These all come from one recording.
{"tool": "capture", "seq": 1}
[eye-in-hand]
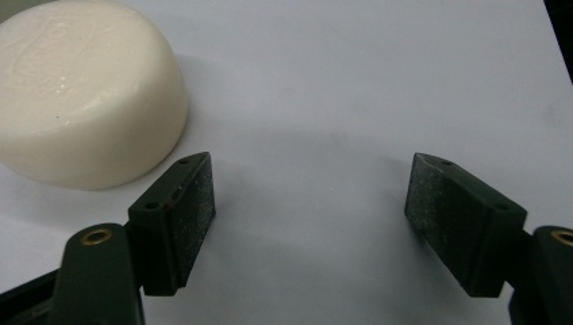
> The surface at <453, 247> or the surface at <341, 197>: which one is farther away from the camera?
The surface at <341, 197> is further.
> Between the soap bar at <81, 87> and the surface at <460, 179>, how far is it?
Roughly 0.106 meters in a straight line.
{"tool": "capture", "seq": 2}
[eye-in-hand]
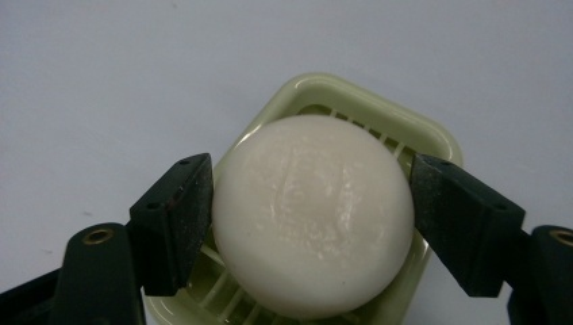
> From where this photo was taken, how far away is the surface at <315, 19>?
Maybe 0.202 meters.
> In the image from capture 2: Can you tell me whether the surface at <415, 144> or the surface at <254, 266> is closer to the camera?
It's the surface at <254, 266>.
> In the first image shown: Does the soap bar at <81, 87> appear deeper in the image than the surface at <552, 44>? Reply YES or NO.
NO.
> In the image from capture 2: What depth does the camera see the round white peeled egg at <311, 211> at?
Roughly 0.075 meters from the viewpoint.
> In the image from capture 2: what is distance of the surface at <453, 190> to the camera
Roughly 0.076 meters.
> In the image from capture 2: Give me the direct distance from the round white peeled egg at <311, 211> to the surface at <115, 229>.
Roughly 0.046 meters.
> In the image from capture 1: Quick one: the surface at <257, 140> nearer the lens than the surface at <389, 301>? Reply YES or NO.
NO.
